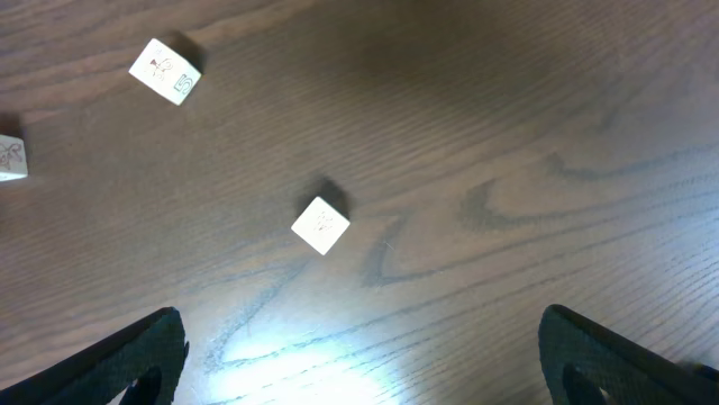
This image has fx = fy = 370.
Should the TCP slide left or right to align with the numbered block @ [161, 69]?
Left, that's it.
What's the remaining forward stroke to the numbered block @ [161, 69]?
19.7 cm or so.
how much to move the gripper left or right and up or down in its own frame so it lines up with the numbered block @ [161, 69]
Shift 13.8 cm to the left and 5.0 cm up.
